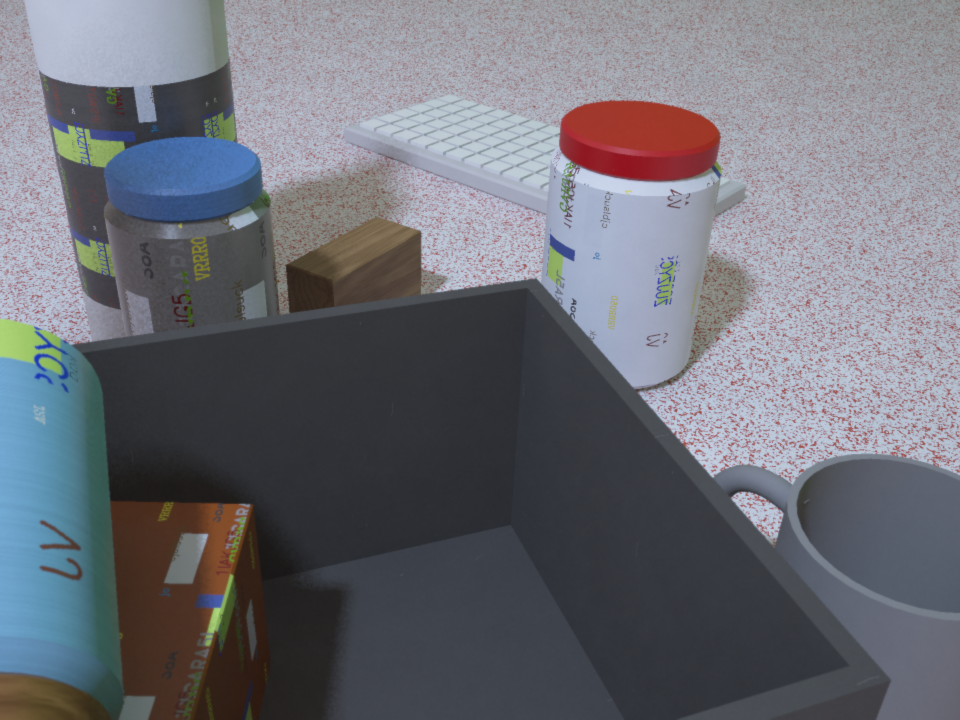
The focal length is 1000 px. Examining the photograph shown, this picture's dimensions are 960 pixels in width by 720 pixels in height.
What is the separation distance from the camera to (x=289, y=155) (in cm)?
80.2

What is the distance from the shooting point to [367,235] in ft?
1.86

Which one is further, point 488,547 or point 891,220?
point 891,220

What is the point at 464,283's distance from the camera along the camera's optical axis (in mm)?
628

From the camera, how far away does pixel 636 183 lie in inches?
18.42

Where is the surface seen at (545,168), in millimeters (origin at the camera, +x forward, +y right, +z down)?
(756, 50, -145)

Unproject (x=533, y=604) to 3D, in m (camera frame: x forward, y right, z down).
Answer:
(0.395, 0.021, 0.097)

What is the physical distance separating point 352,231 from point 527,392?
221 mm

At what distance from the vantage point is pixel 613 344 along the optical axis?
1.675ft

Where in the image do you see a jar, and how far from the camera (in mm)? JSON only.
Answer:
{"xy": [632, 230], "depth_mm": 476}

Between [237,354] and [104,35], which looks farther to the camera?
[104,35]

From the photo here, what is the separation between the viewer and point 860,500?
14.13 inches

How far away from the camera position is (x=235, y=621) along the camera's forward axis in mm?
301

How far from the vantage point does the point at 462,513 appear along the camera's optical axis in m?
0.42

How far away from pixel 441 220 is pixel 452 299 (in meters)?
0.35

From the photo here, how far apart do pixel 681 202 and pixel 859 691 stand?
29.3 centimetres

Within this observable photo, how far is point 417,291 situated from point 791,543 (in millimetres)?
324
